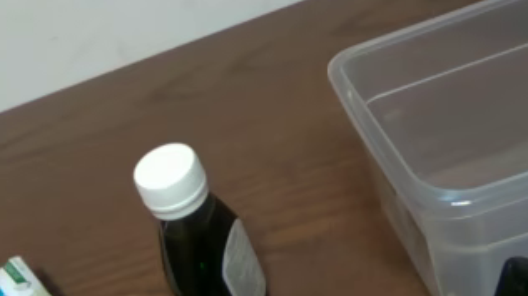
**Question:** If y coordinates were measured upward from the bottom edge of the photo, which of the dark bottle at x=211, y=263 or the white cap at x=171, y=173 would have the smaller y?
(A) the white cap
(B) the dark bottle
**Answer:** (B) the dark bottle

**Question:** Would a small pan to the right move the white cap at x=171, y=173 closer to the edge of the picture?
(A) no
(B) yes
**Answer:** (B) yes

